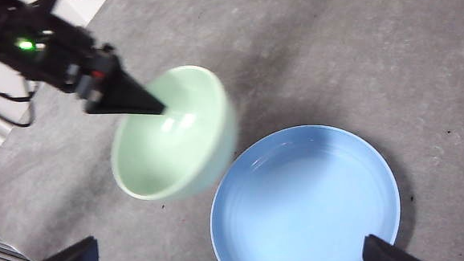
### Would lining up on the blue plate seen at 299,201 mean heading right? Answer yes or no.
yes

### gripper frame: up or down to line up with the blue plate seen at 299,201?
down

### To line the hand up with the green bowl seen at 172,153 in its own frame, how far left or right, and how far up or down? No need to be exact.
left by 7 cm, then down by 7 cm

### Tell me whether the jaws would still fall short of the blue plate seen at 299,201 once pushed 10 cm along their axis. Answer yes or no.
yes

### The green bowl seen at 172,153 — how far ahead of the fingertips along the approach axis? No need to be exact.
29 cm

